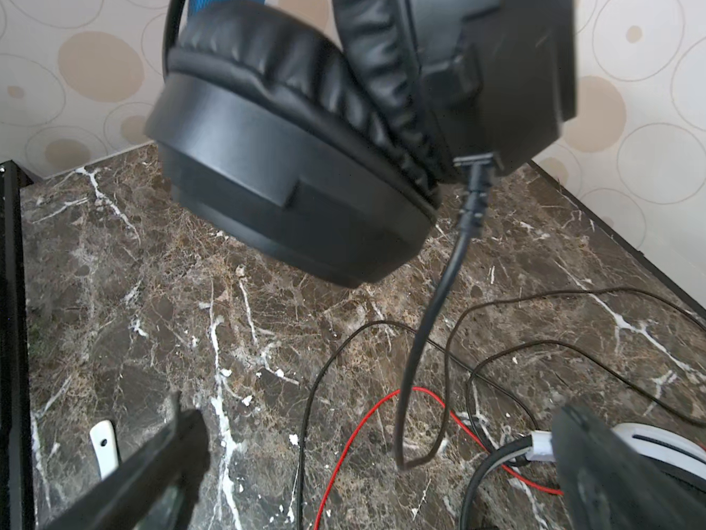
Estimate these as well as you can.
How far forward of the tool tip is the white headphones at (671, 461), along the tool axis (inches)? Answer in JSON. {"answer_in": 4.0}
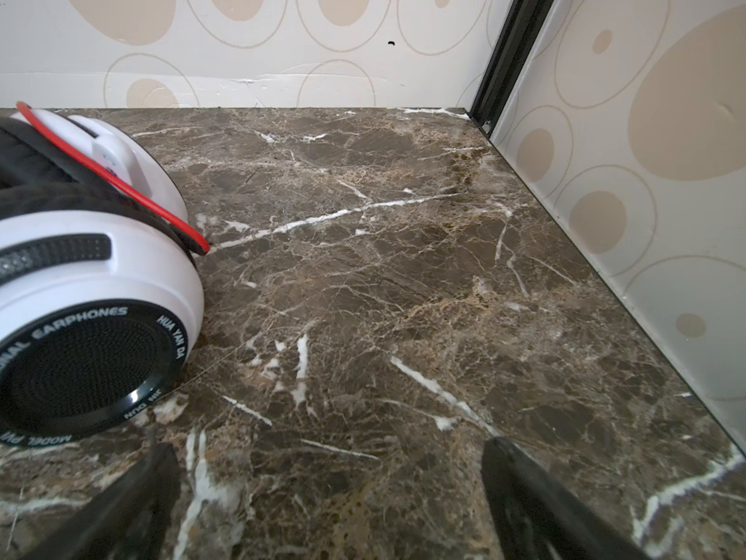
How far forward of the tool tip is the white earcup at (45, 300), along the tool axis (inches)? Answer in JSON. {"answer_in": 0.9}
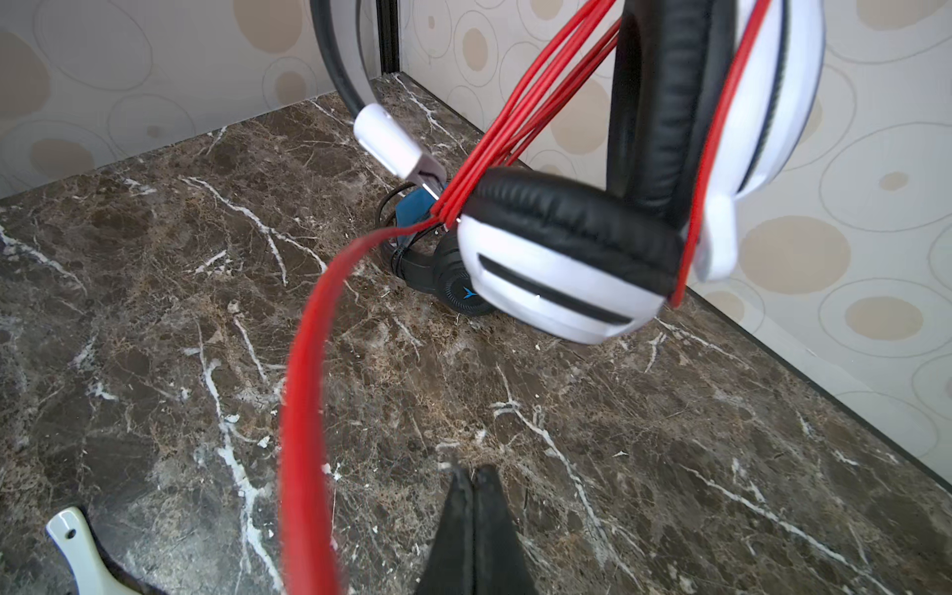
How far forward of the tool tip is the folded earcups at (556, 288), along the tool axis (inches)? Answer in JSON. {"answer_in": 2.0}
